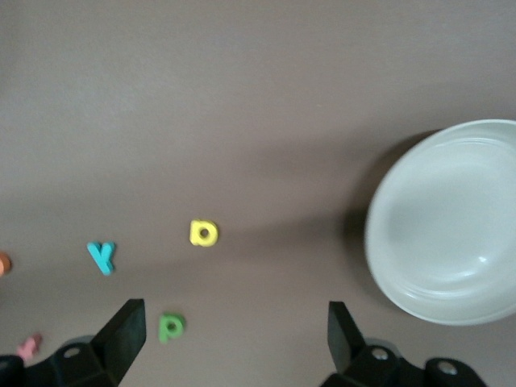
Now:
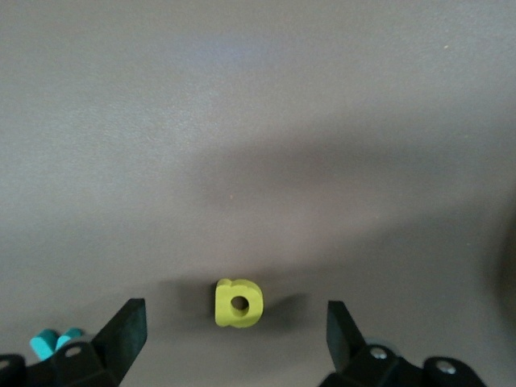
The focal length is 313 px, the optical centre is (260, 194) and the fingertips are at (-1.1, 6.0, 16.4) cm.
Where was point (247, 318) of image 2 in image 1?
[209, 241]
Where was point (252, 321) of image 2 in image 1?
[211, 242]
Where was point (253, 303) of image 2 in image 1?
[212, 232]
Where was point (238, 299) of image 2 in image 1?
[204, 230]
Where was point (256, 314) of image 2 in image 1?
[215, 238]
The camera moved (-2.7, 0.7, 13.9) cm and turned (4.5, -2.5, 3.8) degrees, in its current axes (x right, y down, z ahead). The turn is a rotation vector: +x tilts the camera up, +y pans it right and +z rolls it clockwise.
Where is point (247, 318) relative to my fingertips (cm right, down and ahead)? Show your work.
Same point in image 1: (209, 241)
Lens distortion: small
With the camera's turn undone = (209, 241) rotated by (-4.5, 2.5, -3.8) degrees = (226, 269)
Disparity in y = 269 − 318 = -49 px
Pixels from centre = 269 − 194 = 75 px
Depth = (focal length × move down − pixels from centre × move ahead) ÷ disparity = (313 × 0.7 − 75 × 13.9) ÷ (-49) = (219.1 − 1042.5) ÷ (-49) = -823.4 ÷ (-49) = 16.8 cm
Right of the camera = (x − centre x) × depth ÷ focal length = (247 − 260) × 16.8 ÷ 313 = -0.7 cm
Down from the camera = (y − centre y) × depth ÷ focal length = (318 − 194) × 16.8 ÷ 313 = 6.7 cm
From the fingertips = (right, down, depth) − fingertips = (-0.7, 6.7, 16.8) − (-1.1, 6.0, 16.4) = (0.4, 0.7, 0.4) cm
Between the fingers? yes
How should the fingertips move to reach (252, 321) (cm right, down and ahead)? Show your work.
Same point in image 1: (211, 242)
Lens distortion: small
With the camera's turn undone = (211, 242) rotated by (-4.5, 2.5, -3.8) degrees = (228, 270)
Disparity in y = 270 − 321 = -51 px
Pixels from centre = 270 − 194 = 76 px
Depth = (focal length × move down − pixels from centre × move ahead) ÷ disparity = (313 × 0.7 − 76 × 13.9) ÷ (-51) = (219.1 − 1056.4) ÷ (-51) = -837.3 ÷ (-51) = 16.4 cm
Right of the camera = (x − centre x) × depth ÷ focal length = (252 − 260) × 16.4 ÷ 313 = -0.4 cm
Down from the camera = (y − centre y) × depth ÷ focal length = (321 − 194) × 16.4 ÷ 313 = 6.7 cm
From the fingertips = (right, down, depth) − fingertips = (-0.4, 6.7, 16.4) − (-1.1, 6.0, 16.4) = (0.7, 0.7, 0.0) cm
Between the fingers? yes
